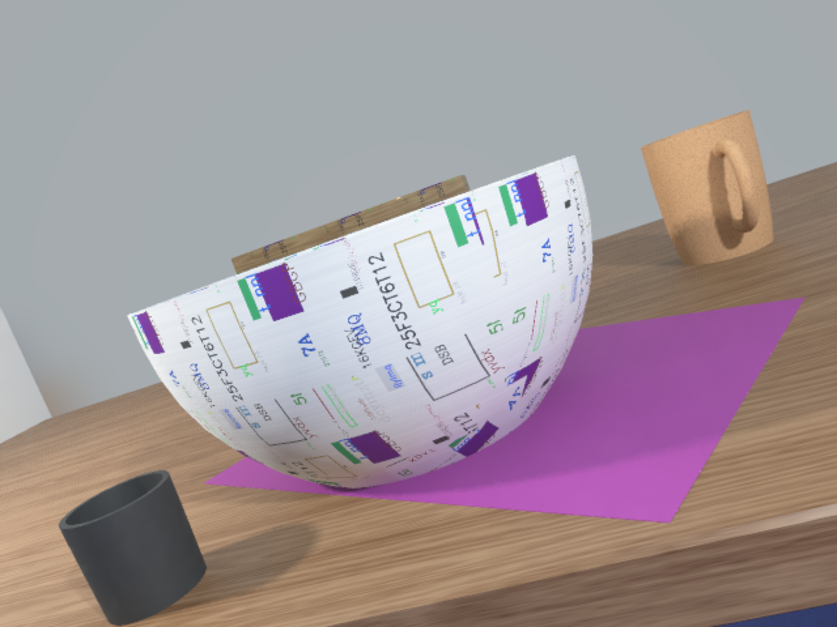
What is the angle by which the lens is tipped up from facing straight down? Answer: 81°
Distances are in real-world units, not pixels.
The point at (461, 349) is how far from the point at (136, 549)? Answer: 143 millimeters
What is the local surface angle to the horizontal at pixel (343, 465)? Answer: 51°
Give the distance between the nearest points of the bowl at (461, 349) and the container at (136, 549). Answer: 24 millimeters
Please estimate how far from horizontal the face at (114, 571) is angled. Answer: 88°
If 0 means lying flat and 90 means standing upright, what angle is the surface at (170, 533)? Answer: 88°
